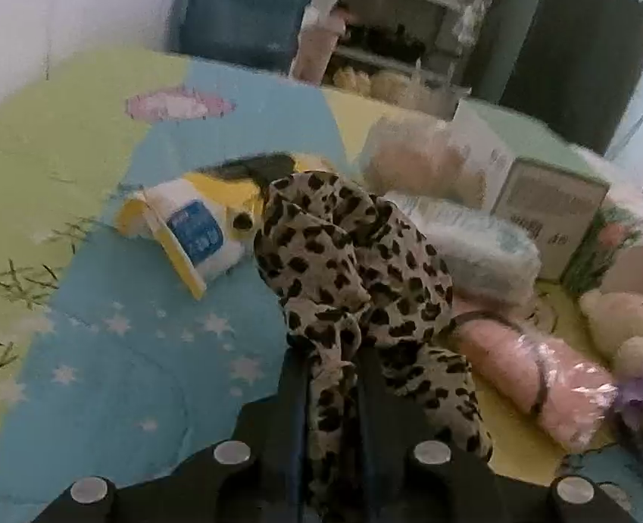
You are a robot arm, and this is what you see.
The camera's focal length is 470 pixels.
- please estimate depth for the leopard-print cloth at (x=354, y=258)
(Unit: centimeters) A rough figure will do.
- 12 cm
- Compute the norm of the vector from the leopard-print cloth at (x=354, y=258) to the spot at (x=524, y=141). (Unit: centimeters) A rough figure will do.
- 15 cm
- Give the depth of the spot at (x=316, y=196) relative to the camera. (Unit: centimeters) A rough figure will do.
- 13 cm
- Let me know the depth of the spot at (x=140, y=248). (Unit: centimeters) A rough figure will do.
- 18 cm
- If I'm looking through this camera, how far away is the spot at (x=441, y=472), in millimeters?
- 69 mm
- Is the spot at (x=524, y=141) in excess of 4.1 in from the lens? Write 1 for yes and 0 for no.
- 1
